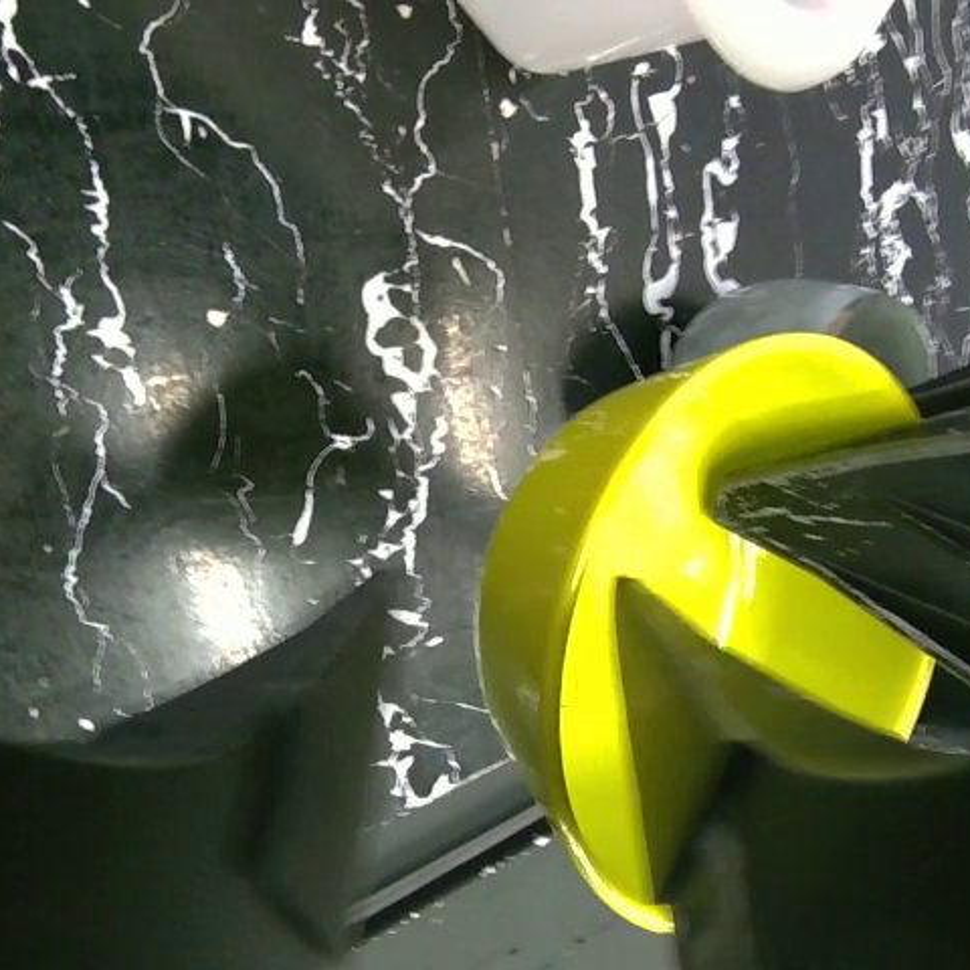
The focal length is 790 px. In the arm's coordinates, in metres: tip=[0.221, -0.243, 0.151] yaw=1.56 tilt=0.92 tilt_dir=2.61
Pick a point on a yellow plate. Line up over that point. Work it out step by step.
Yellow plate: at (609, 504)
Going straight down, the gripper lands at: (278, 510)
Gap right in the image: about -0.006 m, after correcting for the viewing angle (in raw pixels, the point is right of the landing spot)
Gap up in the image: about 0.021 m
Image right, in the arm's axes = (cos(yaw), sin(yaw)) = (cos(1.56), sin(1.56)) = (0.011, 1.000)
Image up, in the arm's axes = (-sin(yaw), cos(yaw)) = (-1.000, 0.011)
Move = gap right * image right + gap up * image up = -0.006 * (0.011, 1.000) + 0.021 * (-1.000, 0.011) = (-0.021, -0.006) m
Target = tip + move = (0.221, -0.243) + (-0.021, -0.006) = (0.200, -0.249) m
Distance to move = sqrt((-0.021)^2 + (-0.006)^2) = 0.022 m
Lined up already (within 0.02 m)? 0.022 >= 0.02, so no
